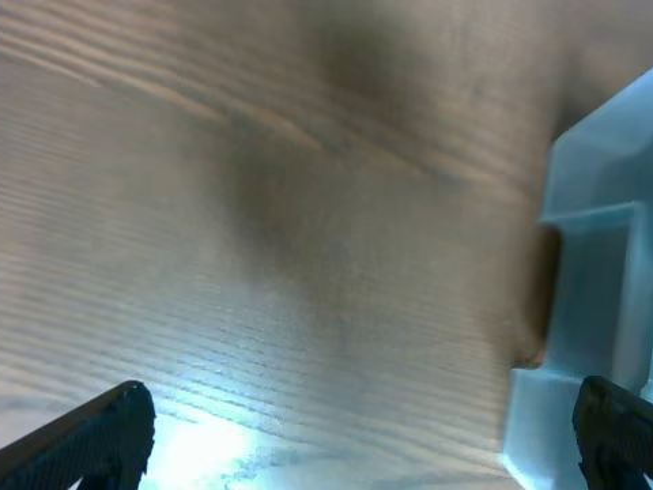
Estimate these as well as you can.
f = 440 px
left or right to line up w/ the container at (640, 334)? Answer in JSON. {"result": "right"}
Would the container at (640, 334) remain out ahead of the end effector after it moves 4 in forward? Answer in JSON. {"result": false}
